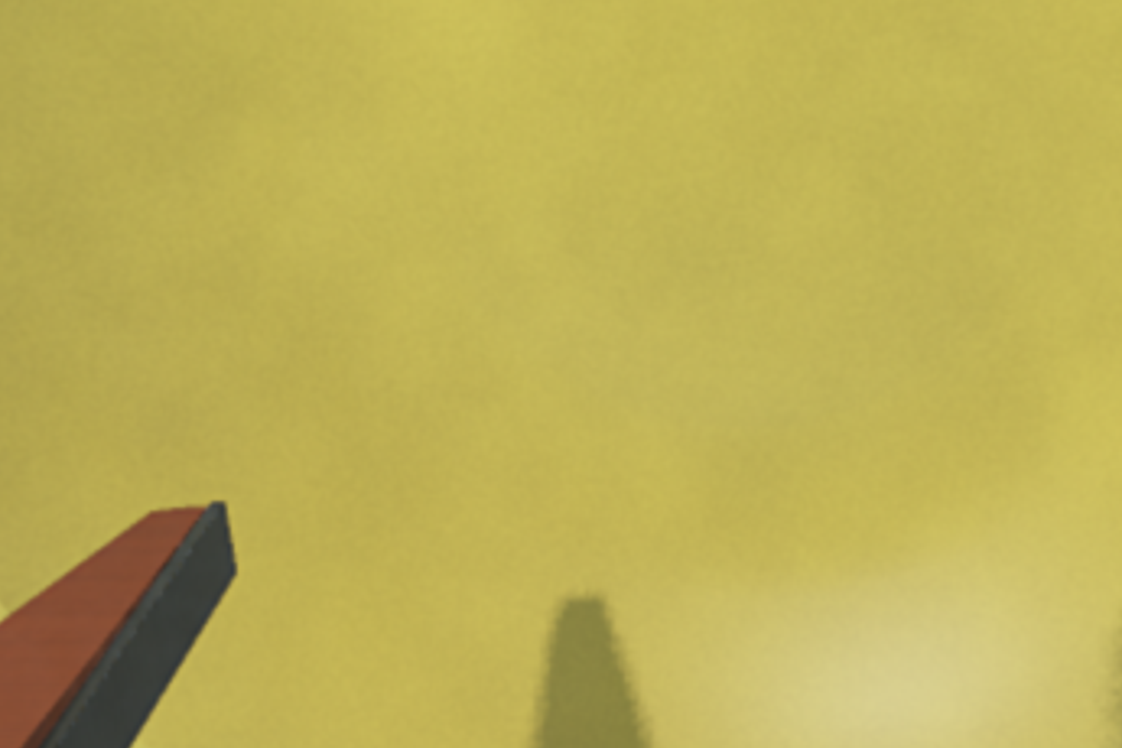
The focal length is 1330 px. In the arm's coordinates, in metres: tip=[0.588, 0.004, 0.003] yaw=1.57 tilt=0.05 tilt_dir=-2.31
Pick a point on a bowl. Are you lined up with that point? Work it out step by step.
Bowl: pixel (752, 180)
Going straight down, the gripper lands at: (771, 261)
Gap right in the image ≈ -0.002 m
Gap up in the image ≈ 0.011 m
Image right, in the arm's axes = (cos(yaw), sin(yaw)) = (cos(1.57), sin(1.57)) = (0.001, 1.000)
Image up, in the arm's axes = (-sin(yaw), cos(yaw)) = (-1.000, 0.001)
Move = gap right × image right + gap up × image up = -0.002 × (0.001, 1.000) + 0.011 × (-1.000, 0.001) = (-0.011, -0.002) m
Target = tip + move = (0.588, 0.004) + (-0.011, -0.002) = (0.577, 0.002) m
Length of the move = √((-0.011)² + (-0.002)²) = 0.011 m
Lined up (within 0.02 m)? 0.011 < 0.02, so yes
